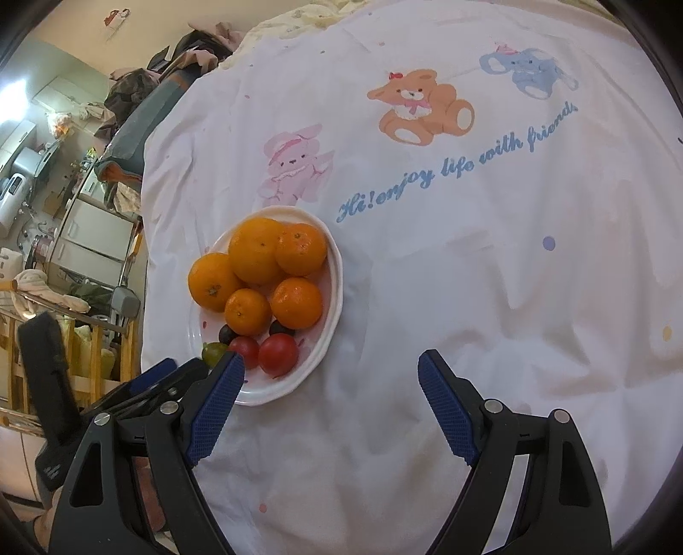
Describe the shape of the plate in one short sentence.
The plate is round.

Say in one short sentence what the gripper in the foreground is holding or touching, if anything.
The gripper in the foreground is not holding anything.

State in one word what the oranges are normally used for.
Eating

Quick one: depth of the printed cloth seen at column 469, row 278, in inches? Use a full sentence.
In camera coordinates, the printed cloth seen at column 469, row 278 has a depth of 6.3 inches.

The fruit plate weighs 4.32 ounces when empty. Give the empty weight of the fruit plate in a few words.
4.32 ounces

